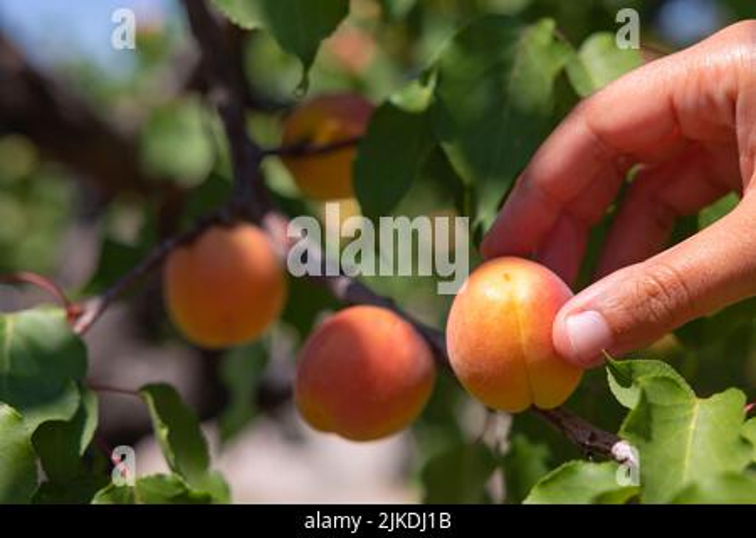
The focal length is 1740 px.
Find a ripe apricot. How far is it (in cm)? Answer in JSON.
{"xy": [509, 337], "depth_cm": 53.2}
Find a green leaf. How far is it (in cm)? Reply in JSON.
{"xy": [496, 100], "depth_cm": 61.6}
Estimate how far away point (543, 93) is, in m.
0.615
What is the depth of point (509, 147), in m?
0.608
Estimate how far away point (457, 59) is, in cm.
62.0
